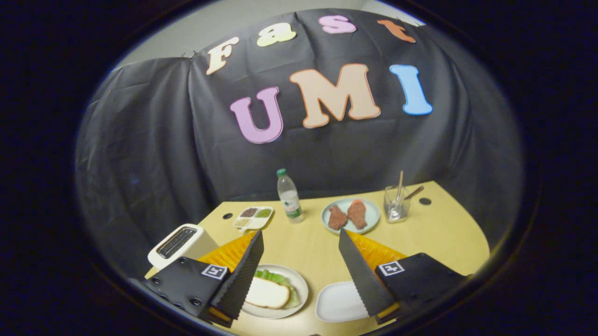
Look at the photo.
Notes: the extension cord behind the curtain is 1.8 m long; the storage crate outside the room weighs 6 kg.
does the point at <259, 132> sit closer to the lens than the point at <379, 82> does
Return a boolean. -> False
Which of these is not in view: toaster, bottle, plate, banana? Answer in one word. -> Banana
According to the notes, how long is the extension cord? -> 1.8 m
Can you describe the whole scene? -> A fisheye view looks over a light wooden table holding a white toaster, a plastic bottle, a clear container with utensils, and several plates and dishes, some with food on them. Two black gripper jaws with orange inner parts reach in from the bottom. Behind the table hangs a dark curtain with large colorful letters reading "Fast UMI".
At what distance from the camera does the round white plate @ <299, 284> appear? Report lengths in millimetres. -> 267mm
Ranking the leafy greens @ <275, 278> and the pale blue plate @ <371, 215> by distance from the camera, which comes out farther? -> The pale blue plate
Tell me the distance from the viewpoint to the small white divided dish @ <252, 217>. Report lengths in millimetres. -> 594mm
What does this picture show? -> A two-jawed gripper reaches over a wooden table set with food, plates, a bottle and a toaster, in front of a dark curtain with colorful letters.
